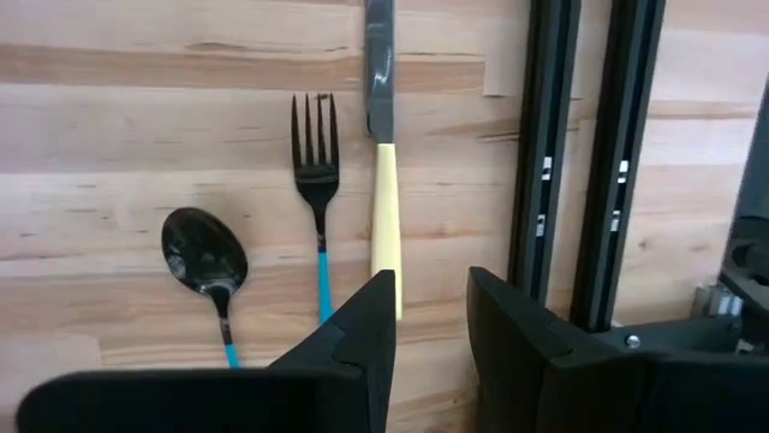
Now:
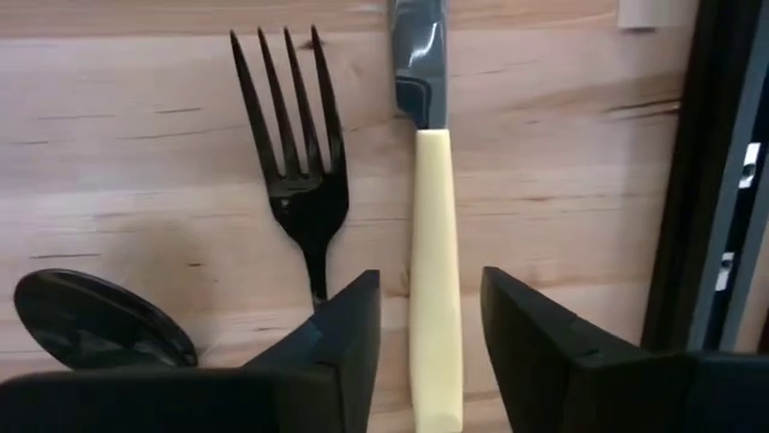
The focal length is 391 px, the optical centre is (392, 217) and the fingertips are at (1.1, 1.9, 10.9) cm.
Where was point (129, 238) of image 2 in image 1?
[212, 199]
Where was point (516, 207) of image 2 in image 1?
[432, 188]
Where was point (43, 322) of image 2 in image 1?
[175, 241]
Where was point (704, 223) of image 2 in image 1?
[528, 200]
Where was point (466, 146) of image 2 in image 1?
[404, 153]
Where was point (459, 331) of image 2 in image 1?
[400, 262]
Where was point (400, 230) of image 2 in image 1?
[365, 199]
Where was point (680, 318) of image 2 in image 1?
[521, 253]
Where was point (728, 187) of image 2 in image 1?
[537, 179]
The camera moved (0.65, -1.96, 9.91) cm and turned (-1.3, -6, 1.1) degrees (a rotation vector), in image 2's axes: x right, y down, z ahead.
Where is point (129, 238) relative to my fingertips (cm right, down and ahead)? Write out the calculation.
Match in image 1: (212, 199)
Lens distortion: small
Corrected for the turn = (212, 199) rotated by (1.3, 6, -1.1) degrees = (259, 194)
Disparity in x = 259 − 129 = 130 px
Pixels from centre = 259 − 392 = -133 px
Depth = (focal length × move right − pixels from centre × move ahead) ÷ disparity = (391 × 0.65 − (-133) × 9.91) ÷ 130 = (254.15 − (-1318.03)) ÷ 130 = 1572.18 ÷ 130 = 12.1 cm
Right of the camera = (x − centre x) × depth ÷ focal length = (129 − 392) × 12.1 ÷ 391 = -8.1 cm
Down from the camera = (y − centre y) × depth ÷ focal length = (238 − 217) × 12.1 ÷ 391 = 0.6 cm
From the fingertips = (right, down, depth) − fingertips = (-8.1, 0.6, 12.1) − (1.1, 1.9, 10.9) = (-9.2, -1.3, 1.2) cm
If I closed now, would that point be between the fingertips? no
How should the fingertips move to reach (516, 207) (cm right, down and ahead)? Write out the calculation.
Match in image 1: (432, 188)
Lens distortion: small
Corrected for the turn = (432, 188) rotated by (1.3, 6, -1.1) degrees = (473, 177)
Disparity in x = 473 − 516 = -43 px
Pixels from centre = 473 − 392 = 81 px
Depth = (focal length × move right − pixels from centre × move ahead) ÷ disparity = (391 × 0.65 − 81 × 9.91) ÷ (-43) = (254.15 − 802.71) ÷ (-43) = -548.56 ÷ (-43) = 12.8 cm
Right of the camera = (x − centre x) × depth ÷ focal length = (516 − 392) × 12.8 ÷ 391 = 4.1 cm
Down from the camera = (y − centre y) × depth ÷ focal length = (207 − 217) × 12.8 ÷ 391 = -0.3 cm
From the fingertips = (right, down, depth) − fingertips = (4.1, -0.3, 12.8) − (1.1, 1.9, 10.9) = (3.0, -2.2, 1.9) cm
If I closed now, would that point be between the fingertips? no
